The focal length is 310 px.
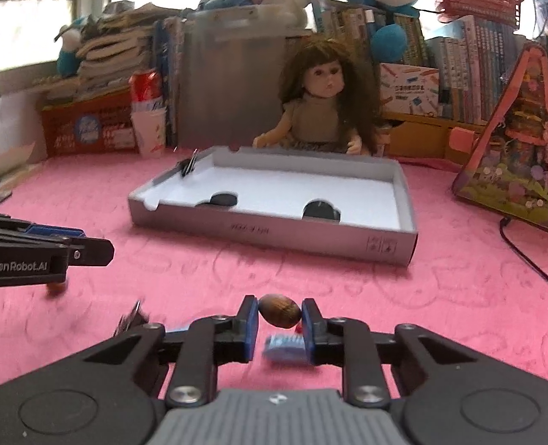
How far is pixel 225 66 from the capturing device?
593 millimetres

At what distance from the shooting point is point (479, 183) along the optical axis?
0.377 meters

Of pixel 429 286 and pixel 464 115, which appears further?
pixel 464 115

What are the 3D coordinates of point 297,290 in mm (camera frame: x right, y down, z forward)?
(18, 53, 246)

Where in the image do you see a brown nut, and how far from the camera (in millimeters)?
[279,311], 138 millimeters

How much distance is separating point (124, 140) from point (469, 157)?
699mm

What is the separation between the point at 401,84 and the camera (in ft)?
1.718

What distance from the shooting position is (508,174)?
13.62 inches

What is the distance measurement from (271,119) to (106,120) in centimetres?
40.5

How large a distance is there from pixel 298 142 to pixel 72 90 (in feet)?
1.934

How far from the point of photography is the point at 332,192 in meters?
0.418

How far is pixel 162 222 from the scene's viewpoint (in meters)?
0.325

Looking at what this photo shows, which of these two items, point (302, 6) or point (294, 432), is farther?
point (302, 6)

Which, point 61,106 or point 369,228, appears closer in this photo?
point 369,228

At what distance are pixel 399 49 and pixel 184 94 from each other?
0.450m

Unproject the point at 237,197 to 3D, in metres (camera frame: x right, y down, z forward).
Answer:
(-0.045, -0.030, 0.386)

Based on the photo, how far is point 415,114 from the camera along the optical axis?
539mm

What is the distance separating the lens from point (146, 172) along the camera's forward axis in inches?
20.72
